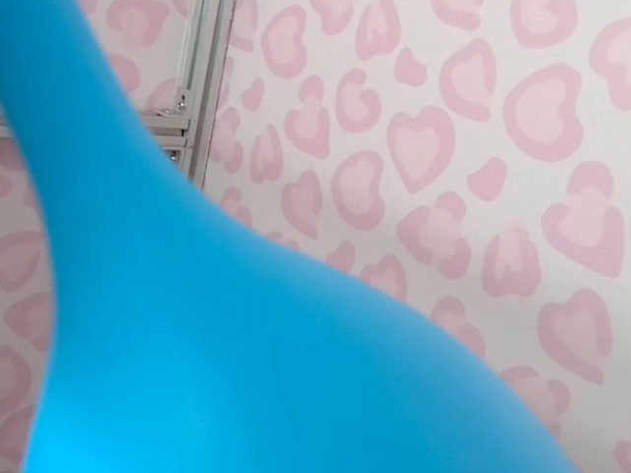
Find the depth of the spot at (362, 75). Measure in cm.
62.9
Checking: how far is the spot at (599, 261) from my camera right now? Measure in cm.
48.8
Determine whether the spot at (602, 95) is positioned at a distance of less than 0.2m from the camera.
Nope
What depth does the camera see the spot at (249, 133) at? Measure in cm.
73.7
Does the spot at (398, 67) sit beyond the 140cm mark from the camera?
Nope
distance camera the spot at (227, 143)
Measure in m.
0.765
